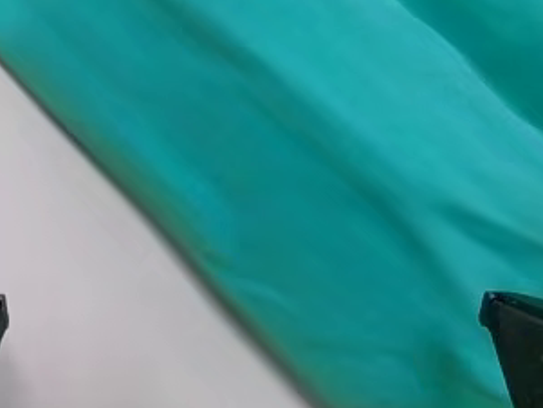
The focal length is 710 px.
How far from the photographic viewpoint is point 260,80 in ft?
0.461

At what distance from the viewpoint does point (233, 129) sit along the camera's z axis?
5.74 inches

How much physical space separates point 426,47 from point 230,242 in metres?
0.054

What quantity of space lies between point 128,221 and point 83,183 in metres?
0.015

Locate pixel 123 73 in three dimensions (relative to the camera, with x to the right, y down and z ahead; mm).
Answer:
(-33, -29, 157)

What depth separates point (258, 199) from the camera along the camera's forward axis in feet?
0.475

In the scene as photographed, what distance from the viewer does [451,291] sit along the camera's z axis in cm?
12.9

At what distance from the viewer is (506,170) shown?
135 mm

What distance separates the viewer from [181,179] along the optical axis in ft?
0.501

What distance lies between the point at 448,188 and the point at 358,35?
34mm

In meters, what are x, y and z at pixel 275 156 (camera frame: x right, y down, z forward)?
(0.000, -0.009, 0.142)

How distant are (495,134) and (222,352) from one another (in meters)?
0.070

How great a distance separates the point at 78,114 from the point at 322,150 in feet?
0.205

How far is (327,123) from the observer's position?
13.6 centimetres

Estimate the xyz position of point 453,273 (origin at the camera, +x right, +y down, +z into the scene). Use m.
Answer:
(0.031, 0.012, 0.129)

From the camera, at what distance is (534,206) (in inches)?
5.28

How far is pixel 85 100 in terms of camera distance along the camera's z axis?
0.163 meters

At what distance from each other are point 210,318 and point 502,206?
65mm
